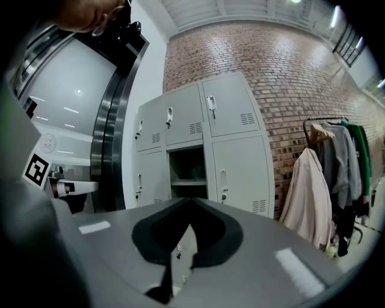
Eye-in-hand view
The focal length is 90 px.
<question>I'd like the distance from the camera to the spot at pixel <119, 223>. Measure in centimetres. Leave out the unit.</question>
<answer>4.0</answer>
